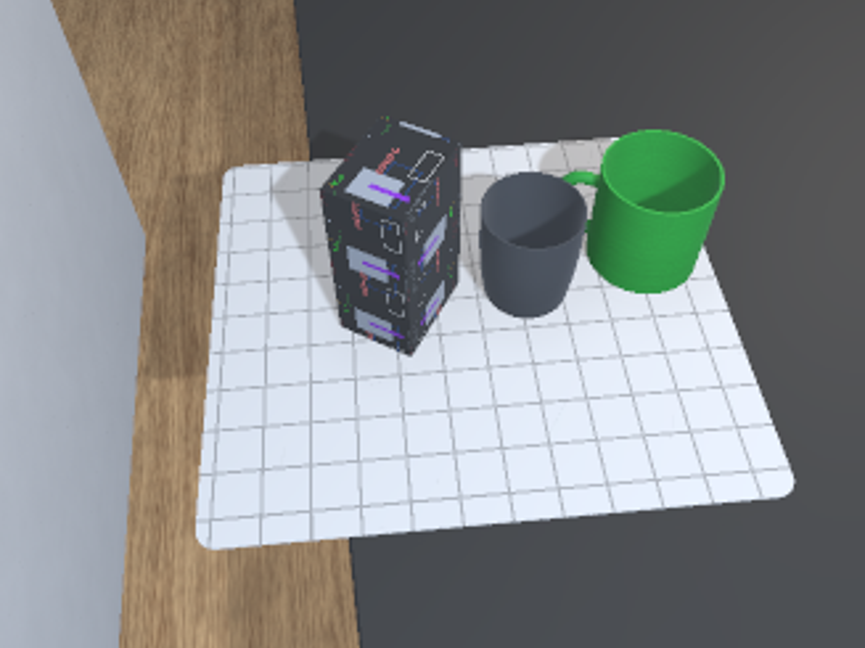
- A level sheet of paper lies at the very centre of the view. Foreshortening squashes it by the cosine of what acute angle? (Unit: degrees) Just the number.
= 35
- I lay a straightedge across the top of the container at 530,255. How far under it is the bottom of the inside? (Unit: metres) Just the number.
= 0.083
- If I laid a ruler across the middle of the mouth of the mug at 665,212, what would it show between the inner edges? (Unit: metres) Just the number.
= 0.082
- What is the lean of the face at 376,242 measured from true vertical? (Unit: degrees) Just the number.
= 0
